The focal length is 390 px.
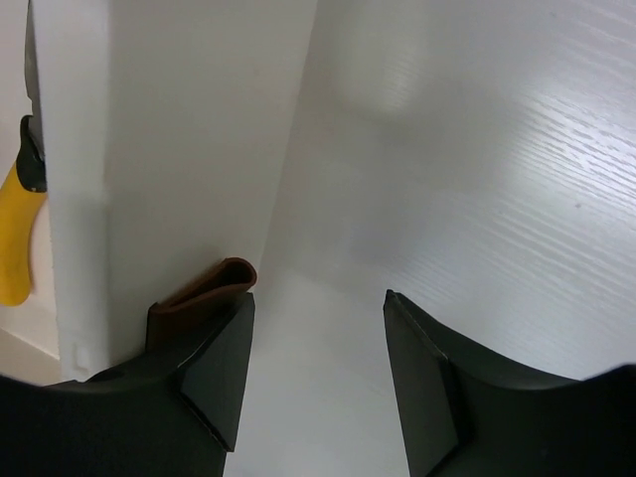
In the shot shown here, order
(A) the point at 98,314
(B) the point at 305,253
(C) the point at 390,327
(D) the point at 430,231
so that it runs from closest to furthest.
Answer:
(A) the point at 98,314, (C) the point at 390,327, (D) the point at 430,231, (B) the point at 305,253

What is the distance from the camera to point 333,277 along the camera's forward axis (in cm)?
22.7

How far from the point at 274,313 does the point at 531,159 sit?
0.554ft

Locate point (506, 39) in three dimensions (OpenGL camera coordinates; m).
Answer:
(0.074, 0.083, -0.157)

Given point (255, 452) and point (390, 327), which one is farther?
point (255, 452)

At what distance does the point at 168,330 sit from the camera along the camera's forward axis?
0.371 feet

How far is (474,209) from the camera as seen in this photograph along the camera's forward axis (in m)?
0.185

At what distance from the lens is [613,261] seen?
0.172 m

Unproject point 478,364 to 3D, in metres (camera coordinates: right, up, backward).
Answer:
(0.031, -0.025, -0.079)

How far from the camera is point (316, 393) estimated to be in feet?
0.869

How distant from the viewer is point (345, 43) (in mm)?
179

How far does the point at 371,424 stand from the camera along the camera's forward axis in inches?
10.15

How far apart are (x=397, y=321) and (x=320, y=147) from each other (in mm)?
110

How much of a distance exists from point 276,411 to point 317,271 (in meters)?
0.125

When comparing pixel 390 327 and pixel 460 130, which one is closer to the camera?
pixel 390 327

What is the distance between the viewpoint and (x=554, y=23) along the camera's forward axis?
5.90 inches

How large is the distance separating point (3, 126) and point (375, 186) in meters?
0.263
